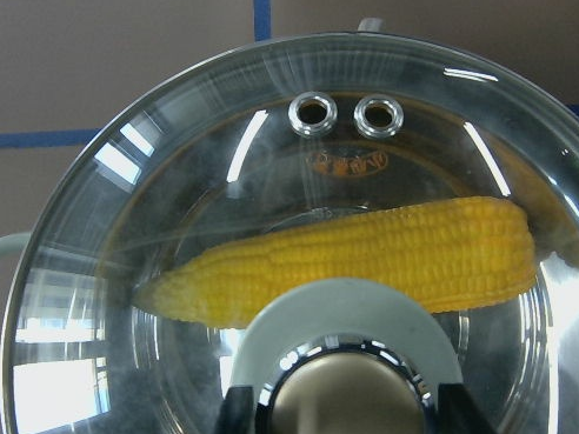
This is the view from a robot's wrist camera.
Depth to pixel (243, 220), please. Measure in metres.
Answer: 0.263
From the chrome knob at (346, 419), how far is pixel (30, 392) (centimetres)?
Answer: 13.6
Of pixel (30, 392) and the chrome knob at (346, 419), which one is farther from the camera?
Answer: pixel (30, 392)
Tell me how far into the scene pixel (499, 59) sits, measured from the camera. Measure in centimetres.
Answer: 31.7
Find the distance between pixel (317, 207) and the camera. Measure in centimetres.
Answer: 26.8
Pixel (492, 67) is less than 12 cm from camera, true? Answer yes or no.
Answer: No.
